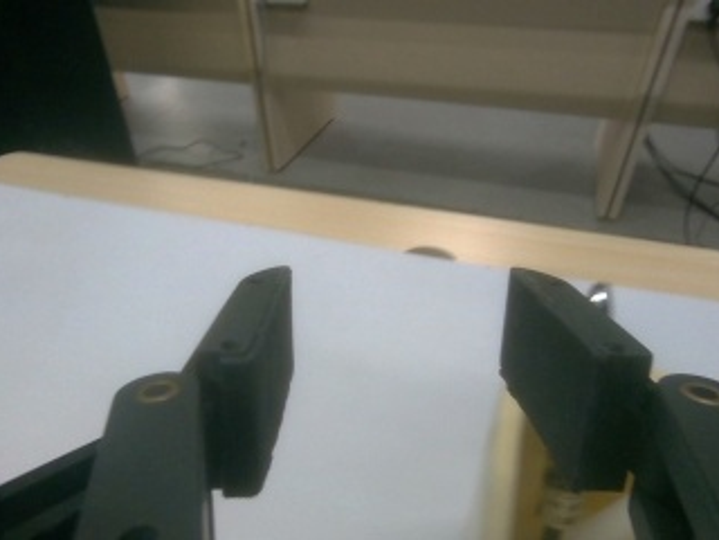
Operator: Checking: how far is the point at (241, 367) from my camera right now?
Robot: The point at (241, 367) sits about 7.0 cm away.
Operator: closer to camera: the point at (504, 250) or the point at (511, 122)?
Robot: The point at (504, 250) sits closer.
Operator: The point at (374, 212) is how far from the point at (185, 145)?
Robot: Approximately 188.6 cm.
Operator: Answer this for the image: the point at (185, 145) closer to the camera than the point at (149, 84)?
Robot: yep
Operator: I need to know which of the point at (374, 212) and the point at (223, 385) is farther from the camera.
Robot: The point at (374, 212) is the more distant one.
